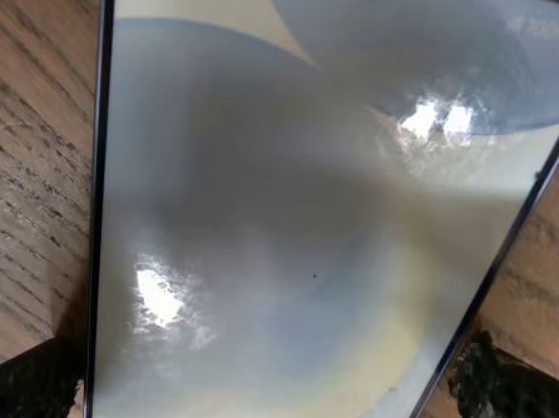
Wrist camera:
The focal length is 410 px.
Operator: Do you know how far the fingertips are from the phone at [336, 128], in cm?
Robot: 5.6 centimetres
